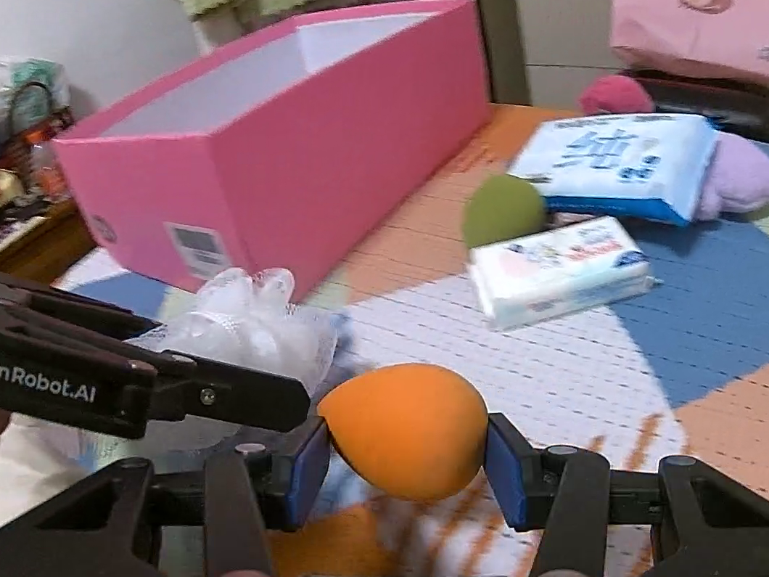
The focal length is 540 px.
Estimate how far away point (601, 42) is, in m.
0.95
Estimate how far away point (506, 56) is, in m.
1.14
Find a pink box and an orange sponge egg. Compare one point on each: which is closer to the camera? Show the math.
Pink box: pixel (276, 149), depth ≈ 25.6 cm
Orange sponge egg: pixel (409, 427), depth ≈ 12.8 cm
Comparison: 12.8 < 25.6
Closer: orange sponge egg
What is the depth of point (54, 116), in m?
1.12
